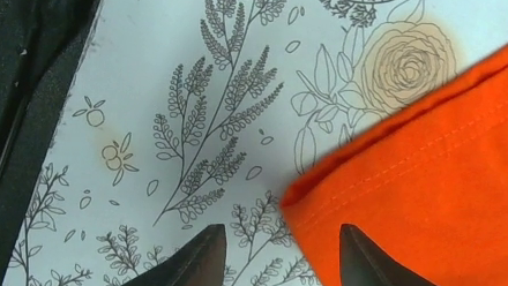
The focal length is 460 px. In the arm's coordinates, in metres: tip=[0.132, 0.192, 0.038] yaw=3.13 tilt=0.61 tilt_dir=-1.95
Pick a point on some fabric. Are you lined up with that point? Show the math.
Fabric: at (506, 187)
Spot straight below the gripper: (264, 199)
Error right in the picture ≈ 0.104 m
Error up in the picture ≈ -0.002 m
Picture right, in the arm's axes = (cos(yaw), sin(yaw)) = (cos(3.13), sin(3.13)) = (-1.000, 0.012)
Picture up, in the arm's axes = (-sin(yaw), cos(yaw)) = (-0.012, -1.000)
Move = error right × picture right + error up × picture up = 0.104 × (-1.000, 0.012) + (-0.002) × (-0.012, -1.000) = (-0.104, 0.003) m
New position = tip + move = (0.132, 0.192) + (-0.104, 0.003) = (0.028, 0.195) m
Distance to move = √((-0.104)² + 0.003²) = 0.104 m
Lined up (within 0.02 m)? 0.104 ≥ 0.02, so no
